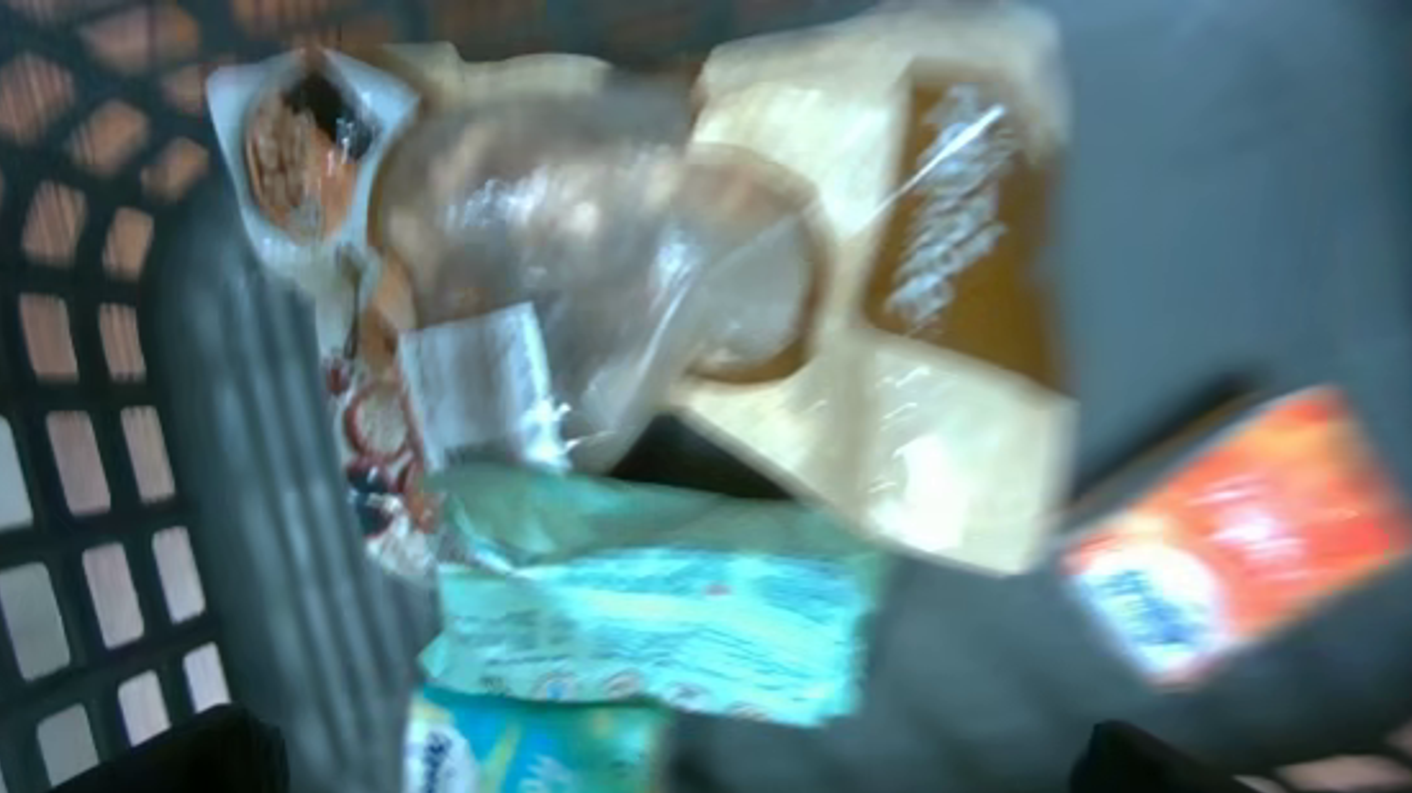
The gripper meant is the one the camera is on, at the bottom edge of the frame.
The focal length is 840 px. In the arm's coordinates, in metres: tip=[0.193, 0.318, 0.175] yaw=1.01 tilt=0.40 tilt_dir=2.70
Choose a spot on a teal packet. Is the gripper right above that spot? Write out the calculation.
Teal packet: pixel (648, 604)
Where the gripper would land: (695, 563)
Error right in the image ≈ -0.013 m
Error up in the image ≈ -0.013 m
Image right, in the arm's axes = (cos(yaw), sin(yaw)) = (cos(1.01), sin(1.01)) = (0.532, 0.847)
Image up, in the arm's axes = (-sin(yaw), cos(yaw)) = (-0.847, 0.532)
Move = error right · image right + error up · image up = -0.013 · (0.532, 0.847) + (-0.013) · (-0.847, 0.532) = (0.004, -0.018) m
New position = tip + move = (0.193, 0.318) + (0.004, -0.018) = (0.197, 0.300) m
Length of the move = √(0.004² + (-0.018)²) = 0.018 m
Lined up (within 0.02 m)? 0.018 < 0.02, so yes
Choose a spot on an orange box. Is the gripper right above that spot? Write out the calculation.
Orange box: pixel (1248, 524)
Where the gripper would land: (695, 563)
Error right in the image ≈ 0.149 m
Error up in the image ≈ 0.011 m
Image right, in the arm's axes = (cos(yaw), sin(yaw)) = (cos(1.01), sin(1.01)) = (0.532, 0.847)
Image up, in the arm's axes = (-sin(yaw), cos(yaw)) = (-0.847, 0.532)
Move = error right · image right + error up · image up = 0.149 · (0.532, 0.847) + 0.011 · (-0.847, 0.532) = (0.070, 0.132) m
New position = tip + move = (0.193, 0.318) + (0.070, 0.132) = (0.263, 0.450) m
Length of the move = √(0.070² + 0.132²) = 0.149 m
Lined up (within 0.02 m)? 0.149 ≥ 0.02, so no
